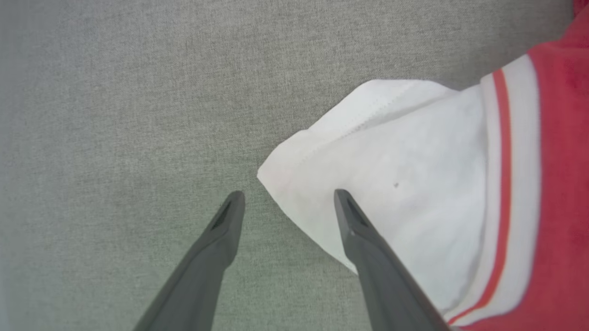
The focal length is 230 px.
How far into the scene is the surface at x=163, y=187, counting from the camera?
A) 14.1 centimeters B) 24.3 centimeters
A
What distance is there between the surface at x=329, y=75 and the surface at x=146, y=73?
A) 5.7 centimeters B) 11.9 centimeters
B
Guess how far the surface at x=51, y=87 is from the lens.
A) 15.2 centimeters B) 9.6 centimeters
A
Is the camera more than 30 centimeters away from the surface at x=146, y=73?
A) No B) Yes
A
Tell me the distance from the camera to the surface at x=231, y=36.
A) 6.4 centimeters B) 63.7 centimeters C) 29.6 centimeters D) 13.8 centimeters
D
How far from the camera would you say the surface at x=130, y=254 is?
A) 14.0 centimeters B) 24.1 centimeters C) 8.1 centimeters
A
